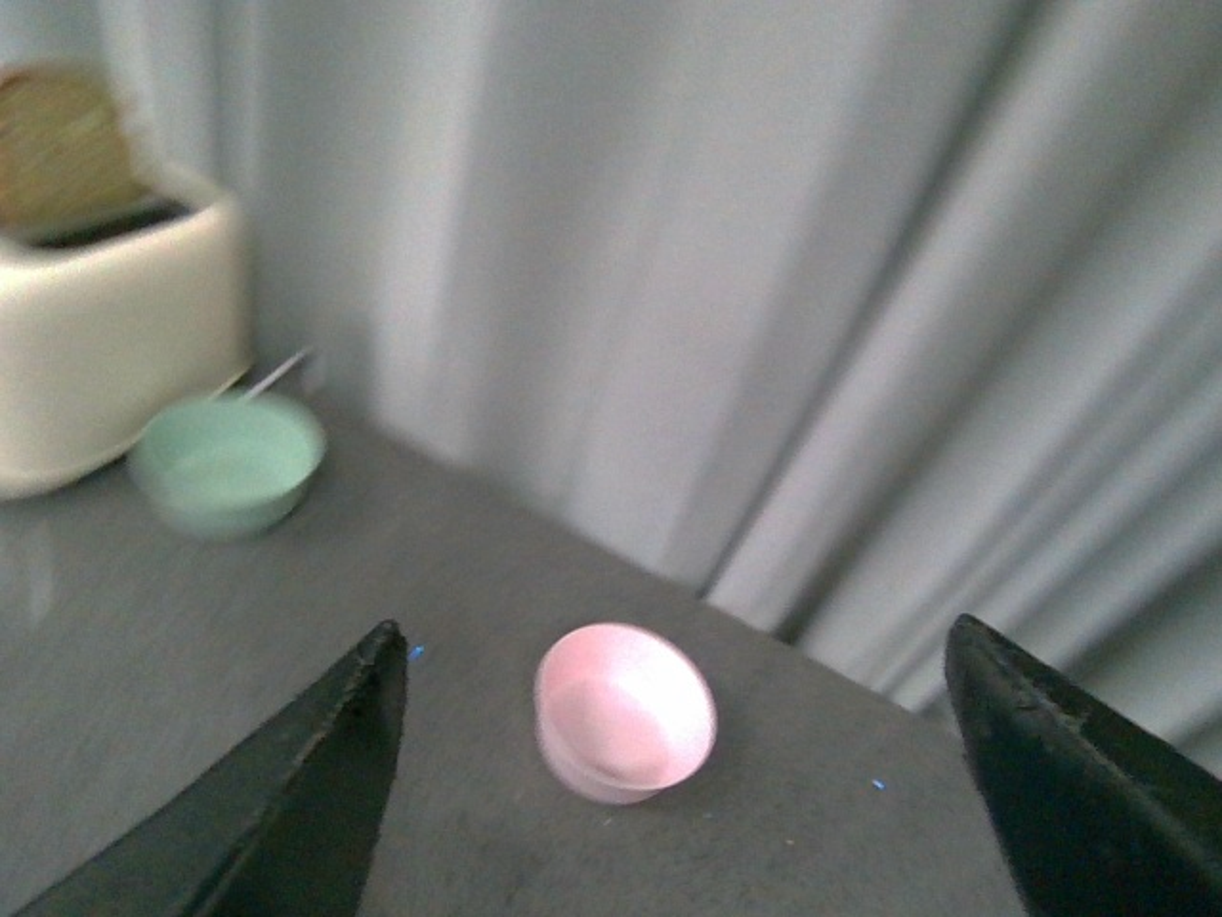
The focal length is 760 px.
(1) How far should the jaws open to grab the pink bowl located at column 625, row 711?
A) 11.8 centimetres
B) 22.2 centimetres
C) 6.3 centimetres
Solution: A
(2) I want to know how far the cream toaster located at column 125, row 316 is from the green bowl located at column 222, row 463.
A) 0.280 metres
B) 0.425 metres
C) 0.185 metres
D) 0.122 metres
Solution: D
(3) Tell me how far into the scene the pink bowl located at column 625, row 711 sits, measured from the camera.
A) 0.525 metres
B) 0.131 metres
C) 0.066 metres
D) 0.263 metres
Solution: A
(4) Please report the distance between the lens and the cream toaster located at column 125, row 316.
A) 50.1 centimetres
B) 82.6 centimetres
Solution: A
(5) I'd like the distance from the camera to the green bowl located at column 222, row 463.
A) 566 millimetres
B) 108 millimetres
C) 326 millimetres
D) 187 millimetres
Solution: A
